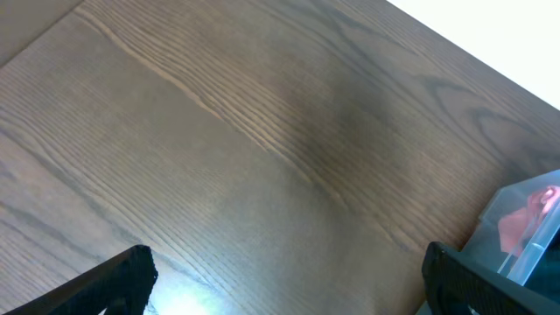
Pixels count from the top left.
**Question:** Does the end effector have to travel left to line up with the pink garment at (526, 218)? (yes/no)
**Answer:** No.

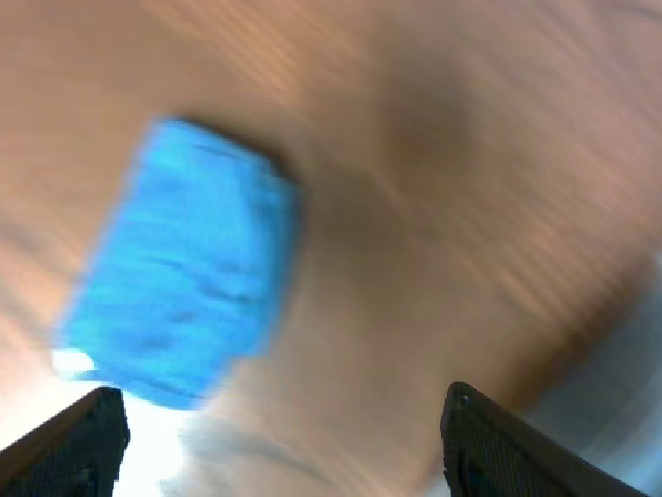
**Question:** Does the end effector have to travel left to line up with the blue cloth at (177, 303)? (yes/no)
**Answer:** Yes.

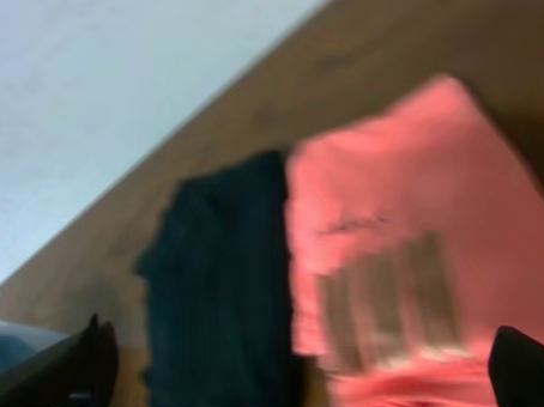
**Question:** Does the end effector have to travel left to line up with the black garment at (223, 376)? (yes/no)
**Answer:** Yes.

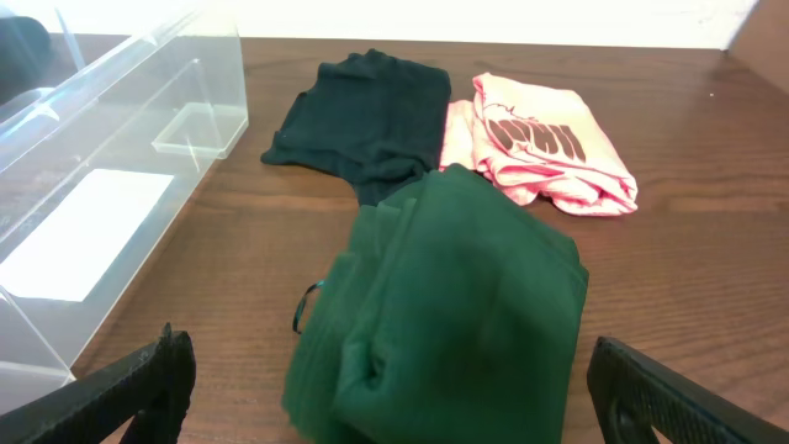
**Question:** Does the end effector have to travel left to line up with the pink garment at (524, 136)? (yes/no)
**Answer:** No.

